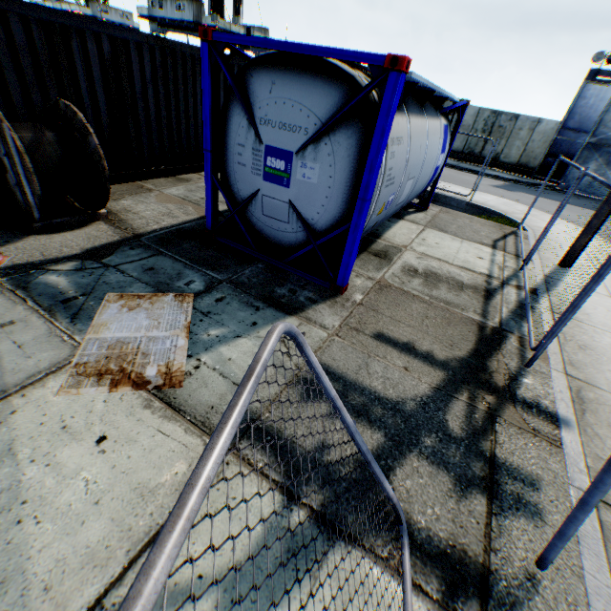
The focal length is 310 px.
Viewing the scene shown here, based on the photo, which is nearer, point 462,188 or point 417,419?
point 417,419

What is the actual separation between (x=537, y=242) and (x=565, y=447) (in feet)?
16.0

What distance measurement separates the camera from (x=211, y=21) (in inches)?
1211

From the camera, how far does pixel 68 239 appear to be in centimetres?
498

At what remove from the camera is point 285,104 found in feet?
13.6

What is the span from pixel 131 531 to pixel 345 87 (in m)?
4.88

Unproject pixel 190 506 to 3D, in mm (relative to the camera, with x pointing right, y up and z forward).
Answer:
(-305, -534, 811)

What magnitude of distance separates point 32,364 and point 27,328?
599 mm

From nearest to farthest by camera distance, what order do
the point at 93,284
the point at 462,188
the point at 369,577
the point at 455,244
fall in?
the point at 369,577 → the point at 93,284 → the point at 455,244 → the point at 462,188

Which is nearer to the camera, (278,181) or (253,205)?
(278,181)

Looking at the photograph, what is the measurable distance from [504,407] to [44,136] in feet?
24.3

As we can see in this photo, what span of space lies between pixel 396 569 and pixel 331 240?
3.93 m

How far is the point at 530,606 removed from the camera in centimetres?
207

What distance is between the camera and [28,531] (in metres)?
1.97

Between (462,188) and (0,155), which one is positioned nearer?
(0,155)

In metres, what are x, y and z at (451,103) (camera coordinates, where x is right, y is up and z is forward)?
(10.31, 14.29, 21.62)

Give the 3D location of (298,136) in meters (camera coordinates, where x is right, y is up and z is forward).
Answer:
(-0.10, 2.32, 4.18)

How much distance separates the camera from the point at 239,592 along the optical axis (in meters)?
1.90

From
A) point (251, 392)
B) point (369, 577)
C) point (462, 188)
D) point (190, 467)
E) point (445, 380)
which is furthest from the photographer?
point (462, 188)

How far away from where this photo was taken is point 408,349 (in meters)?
4.06

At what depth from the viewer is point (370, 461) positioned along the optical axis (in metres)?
2.10

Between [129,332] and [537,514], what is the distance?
4351 millimetres

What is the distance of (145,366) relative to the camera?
318cm
